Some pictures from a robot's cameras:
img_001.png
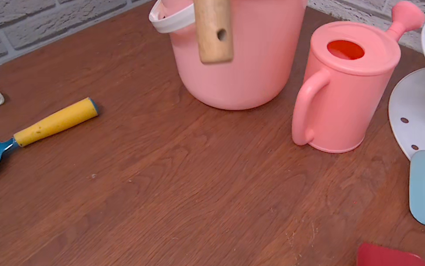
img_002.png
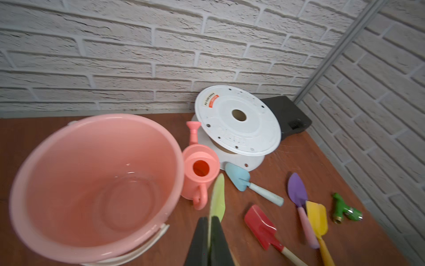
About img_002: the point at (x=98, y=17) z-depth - 13 in
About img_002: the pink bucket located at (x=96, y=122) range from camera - 11 in
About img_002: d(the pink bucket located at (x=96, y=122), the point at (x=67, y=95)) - 12 in
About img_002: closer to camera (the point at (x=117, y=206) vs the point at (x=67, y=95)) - the point at (x=117, y=206)
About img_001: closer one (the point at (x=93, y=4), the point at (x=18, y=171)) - the point at (x=18, y=171)
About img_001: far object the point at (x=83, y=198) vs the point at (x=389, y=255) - the point at (x=83, y=198)
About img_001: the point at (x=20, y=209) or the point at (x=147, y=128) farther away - the point at (x=147, y=128)
